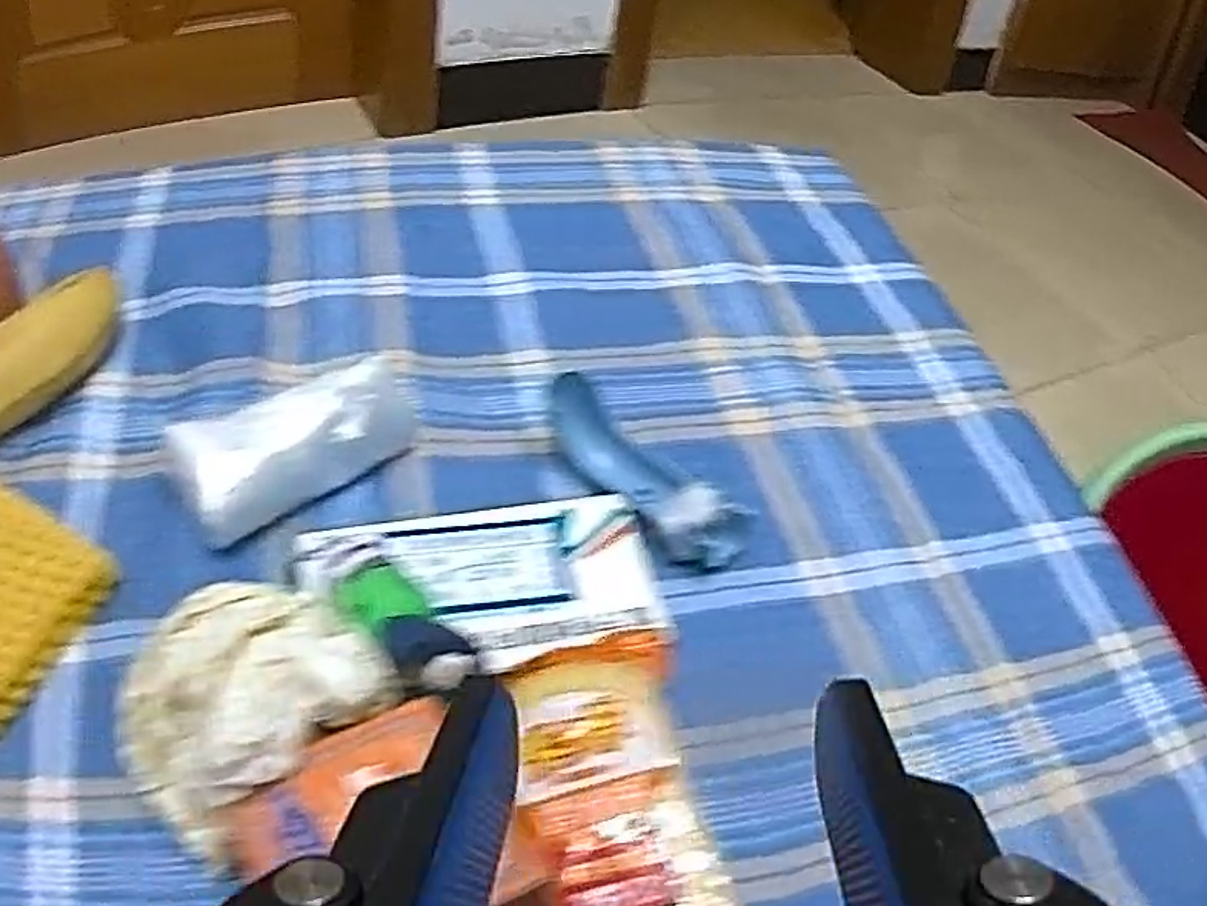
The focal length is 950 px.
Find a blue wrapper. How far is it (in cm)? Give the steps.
Location: (614, 465)
Opposite edges: (547, 401), (735, 558)
Size in the image = √((735 - 547)² + (558 - 401)²) = 245 px
Physical size ≈ 7.2 cm
Distance = focal length · physical size / size in the image = 950 · 7.2 / 245 = 27.9 cm
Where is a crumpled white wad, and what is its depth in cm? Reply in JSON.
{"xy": [243, 699], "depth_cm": 16.1}
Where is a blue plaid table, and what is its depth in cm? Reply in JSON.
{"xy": [534, 274], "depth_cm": 36.2}
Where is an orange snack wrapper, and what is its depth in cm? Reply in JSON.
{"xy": [634, 874], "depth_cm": 17.9}
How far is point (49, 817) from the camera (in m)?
0.18
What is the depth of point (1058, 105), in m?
2.40
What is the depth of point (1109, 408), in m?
1.36
